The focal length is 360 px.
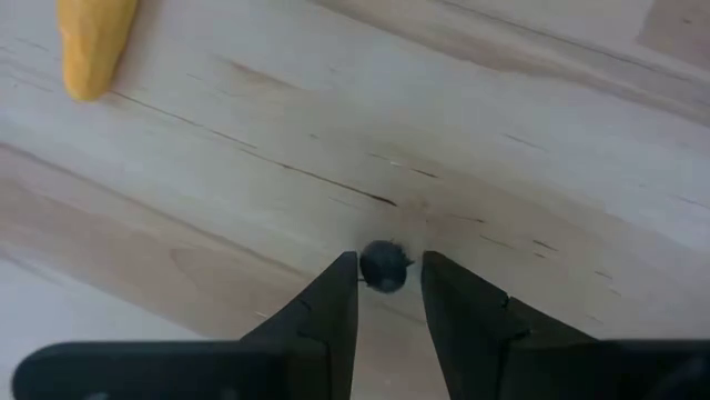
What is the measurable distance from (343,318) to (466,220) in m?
0.051

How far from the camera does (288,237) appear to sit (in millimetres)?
111

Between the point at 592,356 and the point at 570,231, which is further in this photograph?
the point at 570,231

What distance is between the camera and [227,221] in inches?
4.42

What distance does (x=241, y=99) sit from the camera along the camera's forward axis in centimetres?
10.6

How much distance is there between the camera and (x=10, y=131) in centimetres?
11.6

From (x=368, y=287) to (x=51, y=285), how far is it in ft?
0.360

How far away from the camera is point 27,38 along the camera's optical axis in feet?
0.364

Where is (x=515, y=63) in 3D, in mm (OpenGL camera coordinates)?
(43, 37, -97)

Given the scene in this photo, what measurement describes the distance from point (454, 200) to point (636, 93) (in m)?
0.055

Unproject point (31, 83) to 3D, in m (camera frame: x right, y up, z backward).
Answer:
(-0.103, 0.037, -0.113)

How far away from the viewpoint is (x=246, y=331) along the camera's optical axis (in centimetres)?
11.7

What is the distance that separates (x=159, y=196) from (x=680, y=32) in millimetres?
153

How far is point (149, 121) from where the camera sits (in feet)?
0.362

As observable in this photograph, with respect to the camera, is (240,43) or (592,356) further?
(240,43)

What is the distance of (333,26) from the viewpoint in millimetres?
101

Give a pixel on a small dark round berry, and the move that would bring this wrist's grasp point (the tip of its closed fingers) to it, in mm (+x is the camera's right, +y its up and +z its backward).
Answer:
(383, 265), offset (-3, 1, 7)

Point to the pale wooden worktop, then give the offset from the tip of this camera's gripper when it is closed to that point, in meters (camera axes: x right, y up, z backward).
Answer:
(533, 133), offset (0.038, 0.037, 0.010)

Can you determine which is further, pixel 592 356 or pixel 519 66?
pixel 519 66
